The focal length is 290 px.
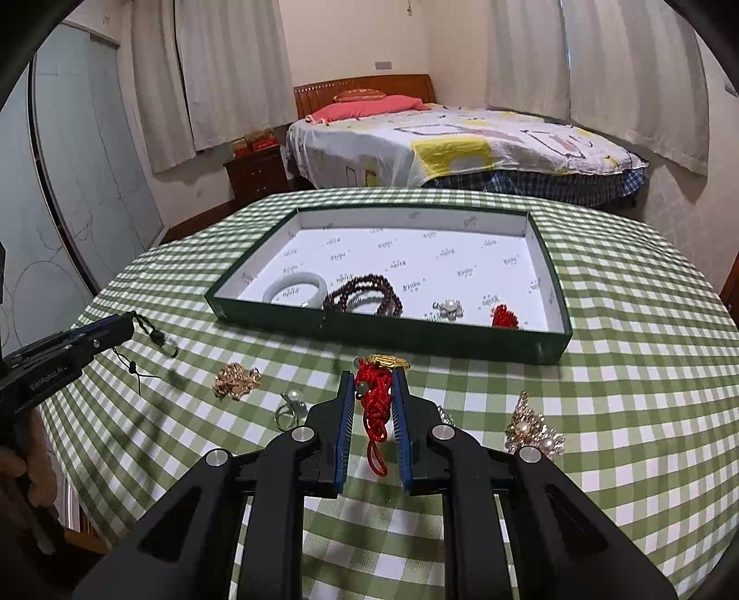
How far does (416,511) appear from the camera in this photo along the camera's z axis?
4.98 inches

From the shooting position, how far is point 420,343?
8.03 inches

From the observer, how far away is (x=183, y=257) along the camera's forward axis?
0.431 m

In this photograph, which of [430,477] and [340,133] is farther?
[340,133]

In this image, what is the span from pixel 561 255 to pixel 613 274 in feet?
0.244

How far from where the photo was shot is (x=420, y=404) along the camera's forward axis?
3.70 inches

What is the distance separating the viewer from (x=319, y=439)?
0.250 ft

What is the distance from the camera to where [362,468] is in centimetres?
15.1

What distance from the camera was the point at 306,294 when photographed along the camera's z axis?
285 millimetres

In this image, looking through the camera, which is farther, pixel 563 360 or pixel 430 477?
pixel 563 360

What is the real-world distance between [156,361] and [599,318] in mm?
454

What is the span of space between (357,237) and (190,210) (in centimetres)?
252.5

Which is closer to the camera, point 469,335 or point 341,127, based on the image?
point 469,335

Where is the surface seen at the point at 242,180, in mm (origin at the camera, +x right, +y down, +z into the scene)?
(-1015, -996, 1861)

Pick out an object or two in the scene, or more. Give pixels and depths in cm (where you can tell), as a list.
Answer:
- gold chain (236, 381)
- white bangle (295, 288)
- tray (388, 335): 20.7 cm
- dark bead bracelet (365, 297)
- red knotted cord ornament (375, 406)
- bed (457, 148): 55.1 cm

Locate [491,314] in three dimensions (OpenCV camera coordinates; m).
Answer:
(0.102, 0.005, 0.230)

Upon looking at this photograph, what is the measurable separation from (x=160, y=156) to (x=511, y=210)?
2.629 metres

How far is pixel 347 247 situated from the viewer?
346 mm
